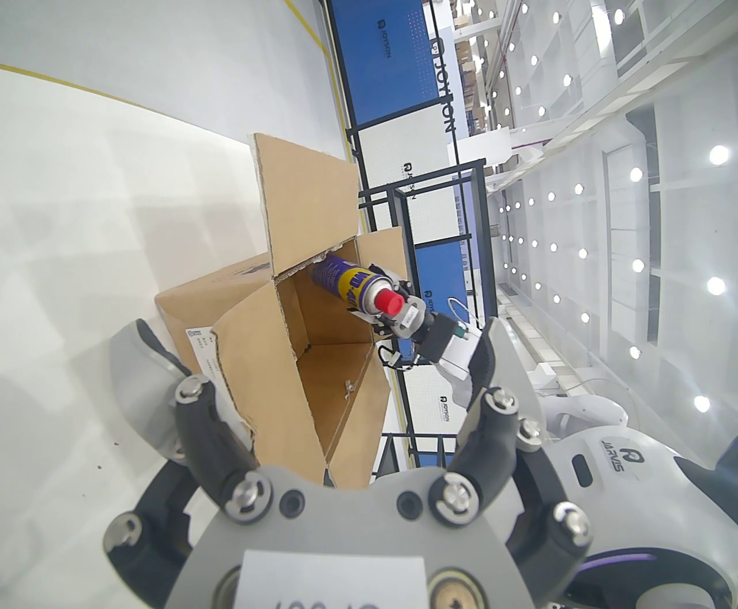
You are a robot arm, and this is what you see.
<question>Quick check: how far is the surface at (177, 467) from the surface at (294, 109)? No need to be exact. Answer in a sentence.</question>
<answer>The vector from the surface at (177, 467) to the surface at (294, 109) has a length of 2.4 metres.</answer>
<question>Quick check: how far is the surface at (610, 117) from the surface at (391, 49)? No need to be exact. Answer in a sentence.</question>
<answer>The vector from the surface at (610, 117) to the surface at (391, 49) has a length of 3.3 metres.</answer>
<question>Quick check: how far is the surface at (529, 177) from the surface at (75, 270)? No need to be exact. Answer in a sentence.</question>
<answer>The vector from the surface at (529, 177) to the surface at (75, 270) has a length of 6.9 metres.</answer>
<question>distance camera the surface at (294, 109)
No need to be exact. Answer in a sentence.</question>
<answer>The distance from the camera to the surface at (294, 109) is 2.0 metres.</answer>
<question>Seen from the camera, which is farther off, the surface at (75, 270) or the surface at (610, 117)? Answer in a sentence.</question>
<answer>Looking at the surface at (75, 270) and the surface at (610, 117), the one further back is the surface at (610, 117).</answer>
